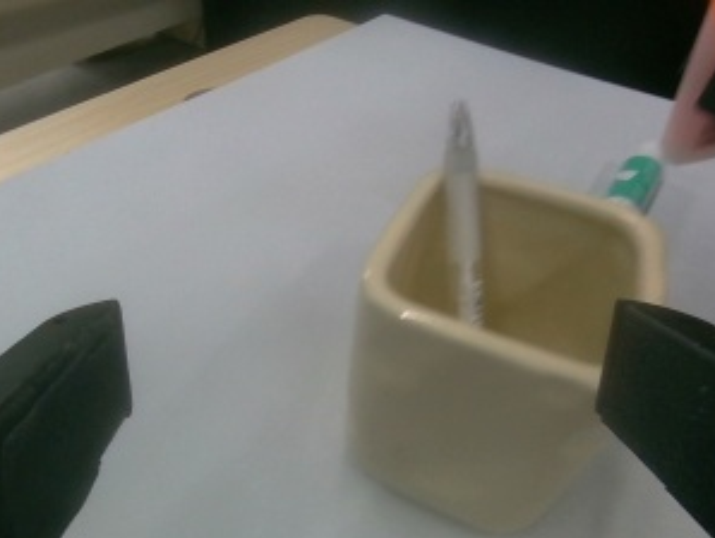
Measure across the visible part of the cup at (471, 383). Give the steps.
True span ≈ 12.6 cm
Endpoints: (423, 503), (552, 188)
Span in the image = √((552 - 423)² + (503 - 188)²) = 340 px
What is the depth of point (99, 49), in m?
1.526
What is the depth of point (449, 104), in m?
0.448
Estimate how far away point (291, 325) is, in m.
0.277
